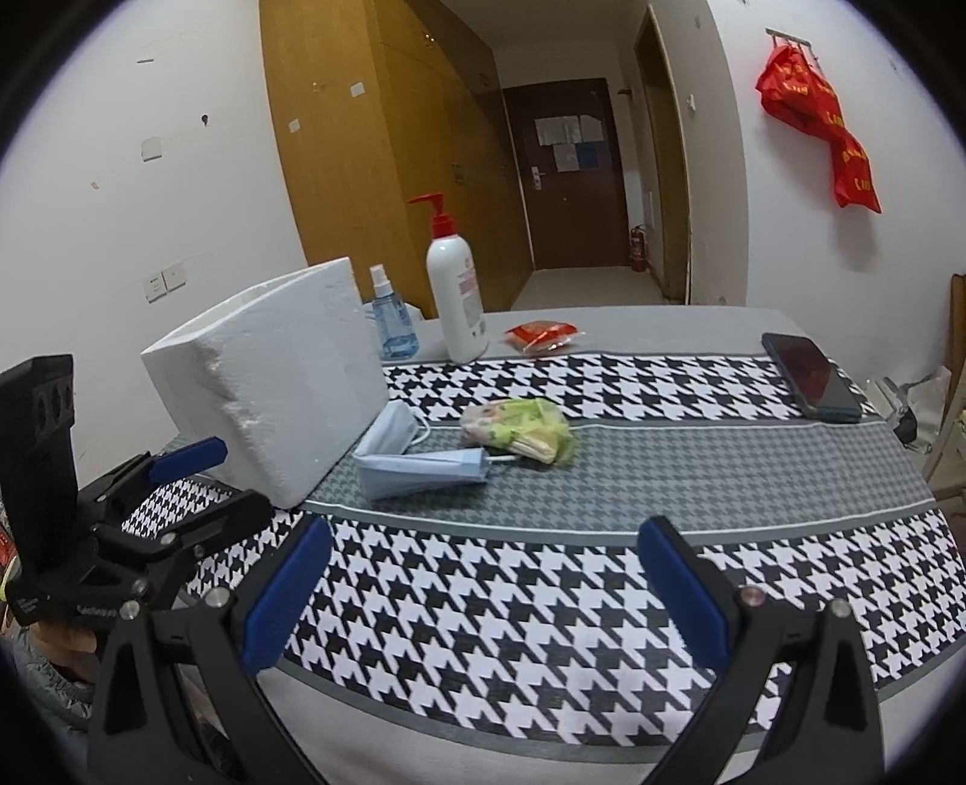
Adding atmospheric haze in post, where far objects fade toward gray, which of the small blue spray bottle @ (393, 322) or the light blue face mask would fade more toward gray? the small blue spray bottle
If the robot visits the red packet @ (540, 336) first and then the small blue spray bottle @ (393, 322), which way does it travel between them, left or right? left
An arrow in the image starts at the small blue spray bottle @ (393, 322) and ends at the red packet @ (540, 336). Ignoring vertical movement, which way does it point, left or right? right
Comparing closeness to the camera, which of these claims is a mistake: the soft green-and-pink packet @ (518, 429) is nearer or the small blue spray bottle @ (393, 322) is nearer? the small blue spray bottle is nearer
